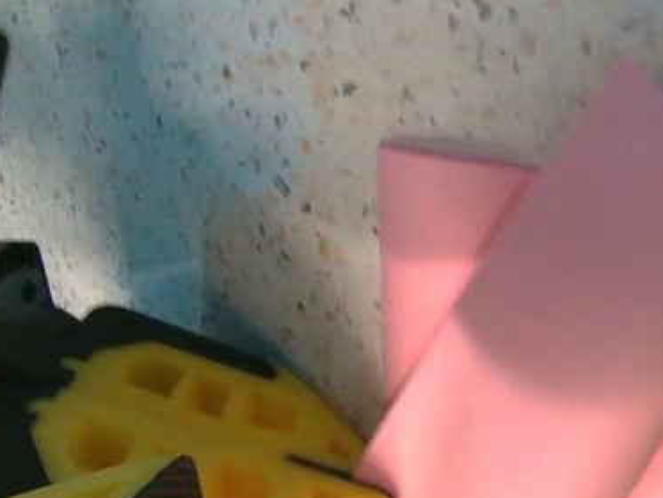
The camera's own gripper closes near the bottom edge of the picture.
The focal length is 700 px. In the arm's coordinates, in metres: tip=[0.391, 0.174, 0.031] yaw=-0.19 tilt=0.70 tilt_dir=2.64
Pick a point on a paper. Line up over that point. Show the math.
Paper: at (614, 306)
Where the gripper would land: (517, 437)
Error right in the picture: about 0.014 m
Error up in the picture: about 0.025 m
Picture right, in the arm's axes = (cos(yaw), sin(yaw)) = (cos(-0.19), sin(-0.19)) = (0.982, -0.189)
Picture up, in the arm's axes = (-sin(yaw), cos(yaw)) = (0.189, 0.982)
Move = error right * picture right + error up * picture up = 0.014 * (0.982, -0.189) + 0.025 * (0.189, 0.982) = (0.018, 0.022) m
New position = tip + move = (0.391, 0.174) + (0.018, 0.022) = (0.409, 0.196) m
Length of the move = sqrt(0.018^2 + 0.022^2) = 0.028 m
Lined up to begin with (within 0.02 m)? 0.028 >= 0.02, so no
